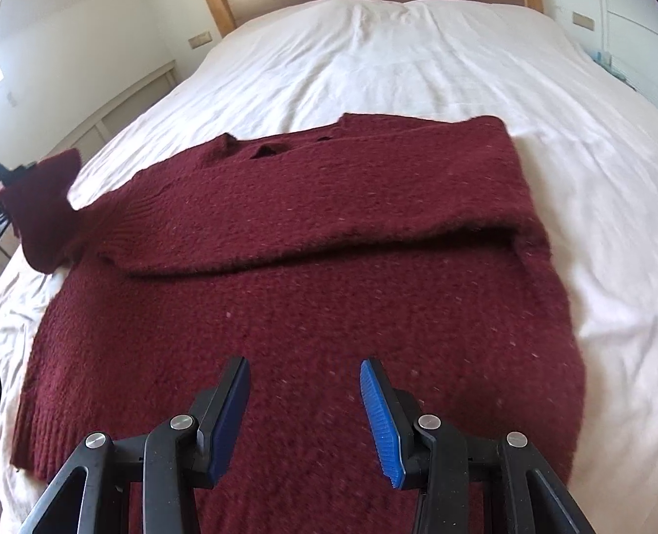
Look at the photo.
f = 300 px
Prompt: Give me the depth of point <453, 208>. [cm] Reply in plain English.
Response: It's about 19.1 cm away.

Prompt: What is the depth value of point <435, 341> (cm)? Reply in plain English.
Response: Somewhere near 15.8 cm.

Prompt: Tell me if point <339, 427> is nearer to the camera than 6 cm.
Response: No

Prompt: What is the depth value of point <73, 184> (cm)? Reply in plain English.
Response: Approximately 54.4 cm.

